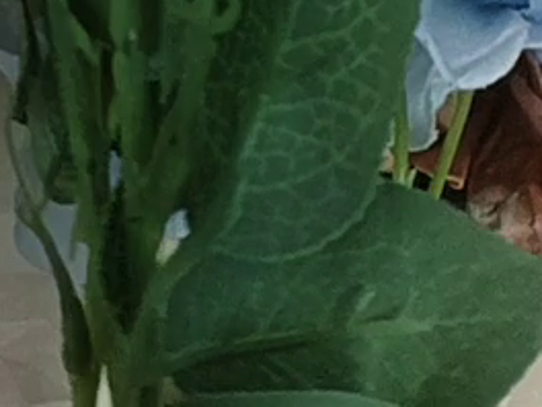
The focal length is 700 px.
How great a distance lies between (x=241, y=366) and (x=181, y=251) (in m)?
0.015

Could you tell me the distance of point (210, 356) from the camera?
0.081m

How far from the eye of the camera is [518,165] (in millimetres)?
122

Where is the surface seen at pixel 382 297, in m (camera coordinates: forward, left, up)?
(0.079, -0.013, -0.011)

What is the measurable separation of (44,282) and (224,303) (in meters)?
0.056

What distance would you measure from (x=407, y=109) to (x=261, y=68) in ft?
0.124

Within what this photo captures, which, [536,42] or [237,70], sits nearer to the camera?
[237,70]

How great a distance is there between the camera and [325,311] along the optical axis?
0.079 metres

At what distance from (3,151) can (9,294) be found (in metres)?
0.026

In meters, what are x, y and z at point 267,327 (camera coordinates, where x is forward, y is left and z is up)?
(0.080, 0.000, -0.014)

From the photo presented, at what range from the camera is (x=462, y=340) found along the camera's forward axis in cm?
8.1

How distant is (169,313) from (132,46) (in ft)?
0.102

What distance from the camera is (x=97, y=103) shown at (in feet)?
0.268

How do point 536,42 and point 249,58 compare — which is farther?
point 536,42

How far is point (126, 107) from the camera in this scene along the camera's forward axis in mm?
79

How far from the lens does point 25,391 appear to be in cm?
12.1

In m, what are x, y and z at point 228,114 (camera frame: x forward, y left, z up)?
(0.076, 0.005, 0.010)

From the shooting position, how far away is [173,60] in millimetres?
78

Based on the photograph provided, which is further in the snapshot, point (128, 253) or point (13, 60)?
point (13, 60)

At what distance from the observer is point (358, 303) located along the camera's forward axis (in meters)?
0.079
